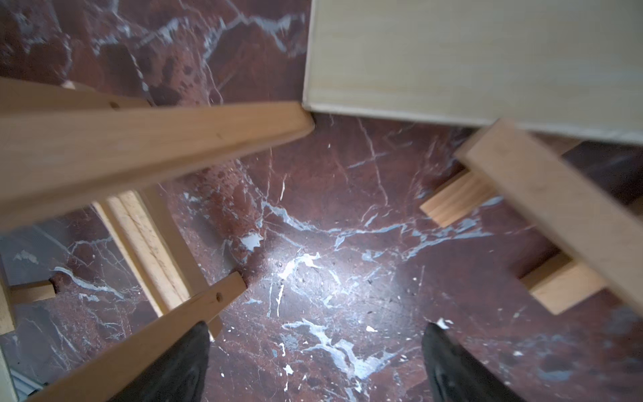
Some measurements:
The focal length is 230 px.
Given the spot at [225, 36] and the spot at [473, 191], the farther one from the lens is the spot at [225, 36].
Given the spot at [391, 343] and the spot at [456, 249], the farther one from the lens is the spot at [391, 343].
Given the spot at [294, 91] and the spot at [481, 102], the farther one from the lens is the spot at [294, 91].
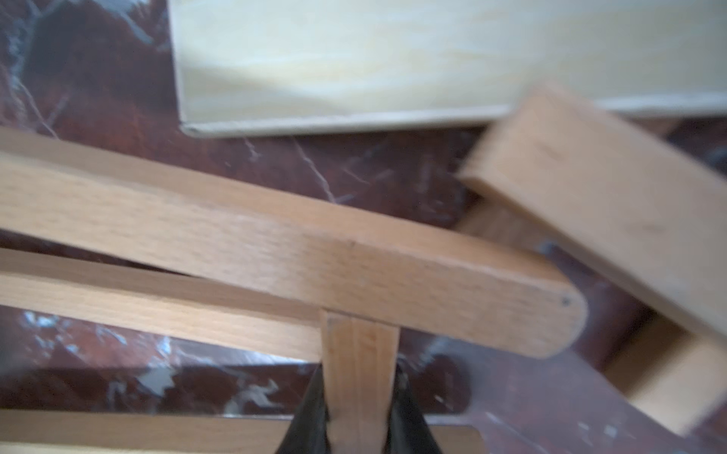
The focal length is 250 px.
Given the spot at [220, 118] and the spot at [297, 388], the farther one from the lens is the spot at [297, 388].
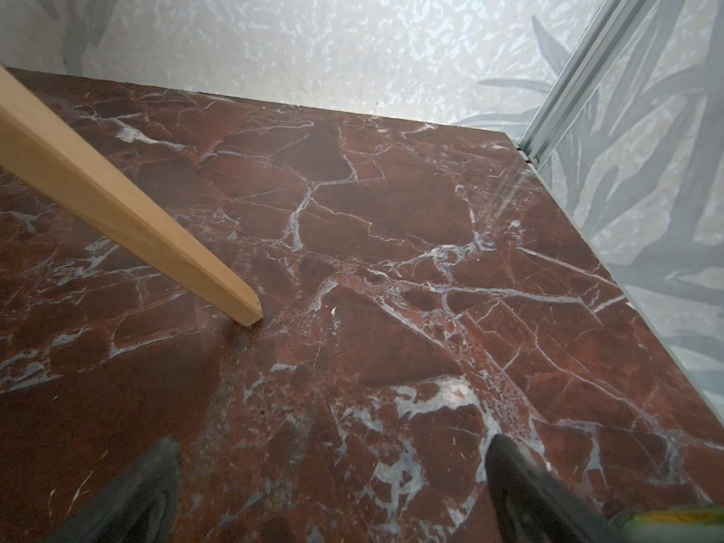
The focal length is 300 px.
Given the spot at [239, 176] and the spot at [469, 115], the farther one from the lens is the spot at [469, 115].
